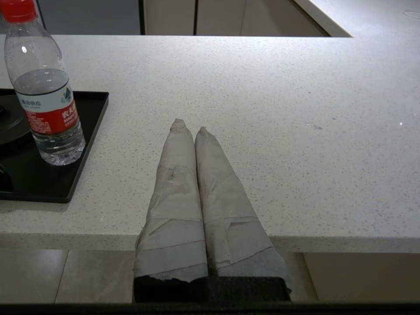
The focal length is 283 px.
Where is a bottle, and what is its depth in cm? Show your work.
Location: (48, 100)
Opposite edges: (13, 88), (66, 73)
Span in the image = √((66 - 13)² + (88 - 73)²) = 55 px
Physical span ≈ 6.1 cm
Depth = focal length × physical span / span in the image = 283 × 6.1 / 55 = 31.4 cm
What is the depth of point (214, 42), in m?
0.729
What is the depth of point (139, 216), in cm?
34.6
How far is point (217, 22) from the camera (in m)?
1.891
